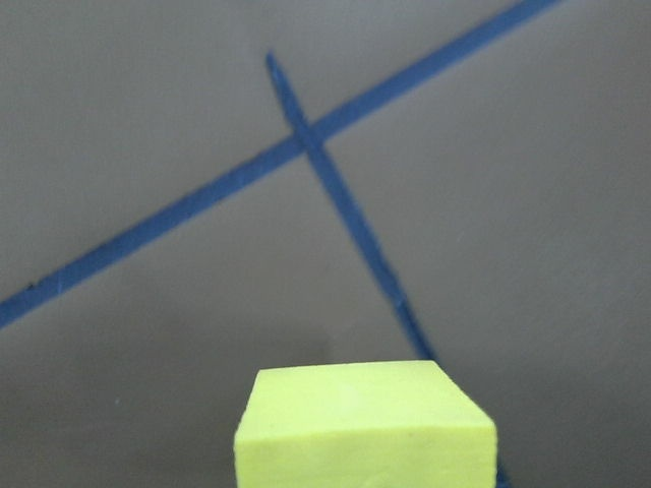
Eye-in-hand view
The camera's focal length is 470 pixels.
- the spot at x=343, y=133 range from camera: 21.3 centimetres
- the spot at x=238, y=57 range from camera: 21.0 centimetres
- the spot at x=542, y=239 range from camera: 21.9 centimetres
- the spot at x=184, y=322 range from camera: 20.7 centimetres
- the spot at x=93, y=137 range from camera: 20.6 centimetres
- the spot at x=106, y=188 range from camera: 20.6 centimetres
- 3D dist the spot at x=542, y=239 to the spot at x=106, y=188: 19.7 centimetres
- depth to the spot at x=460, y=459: 12.8 centimetres
